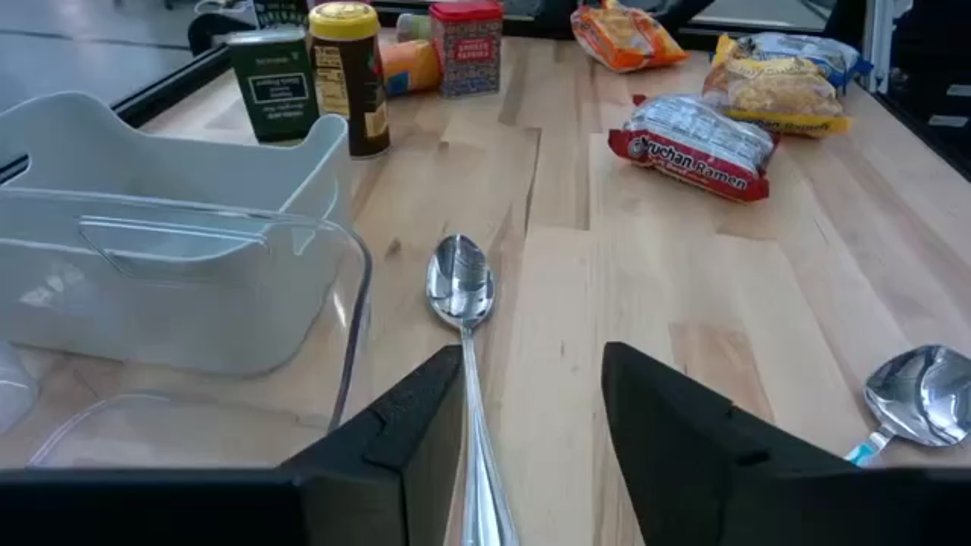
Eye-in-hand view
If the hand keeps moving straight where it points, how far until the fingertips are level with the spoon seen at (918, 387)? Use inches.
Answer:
about 4.0 inches
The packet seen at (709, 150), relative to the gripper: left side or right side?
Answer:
right
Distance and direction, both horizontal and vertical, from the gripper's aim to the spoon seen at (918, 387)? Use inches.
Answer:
right 7.5 inches; down 2.8 inches
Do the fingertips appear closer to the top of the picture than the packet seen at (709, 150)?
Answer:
no
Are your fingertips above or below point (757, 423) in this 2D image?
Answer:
above
